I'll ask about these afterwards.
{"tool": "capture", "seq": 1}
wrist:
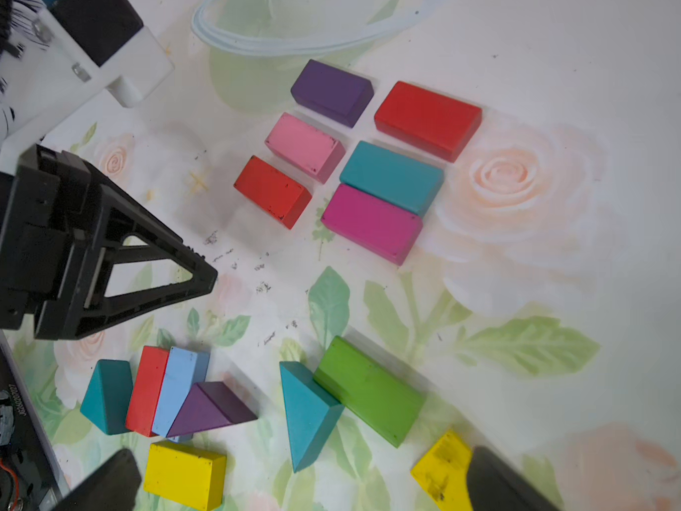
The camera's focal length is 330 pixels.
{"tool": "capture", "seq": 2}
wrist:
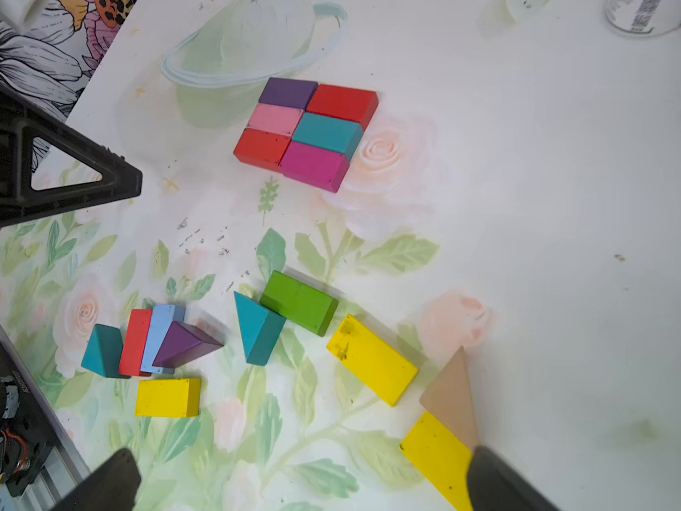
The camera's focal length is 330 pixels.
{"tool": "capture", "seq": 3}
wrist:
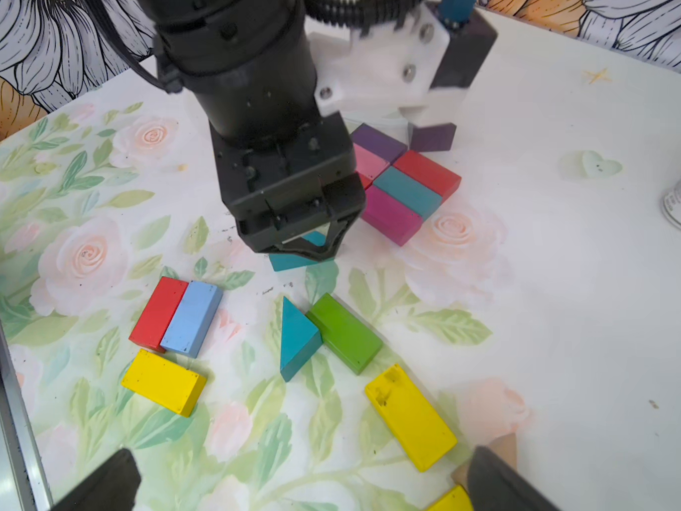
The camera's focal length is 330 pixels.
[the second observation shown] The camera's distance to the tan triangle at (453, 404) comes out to 0.197m.
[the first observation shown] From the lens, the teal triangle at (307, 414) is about 0.184m away.
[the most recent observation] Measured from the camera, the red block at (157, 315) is 0.265m away.
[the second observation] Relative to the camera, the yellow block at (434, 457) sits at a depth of 0.204m.
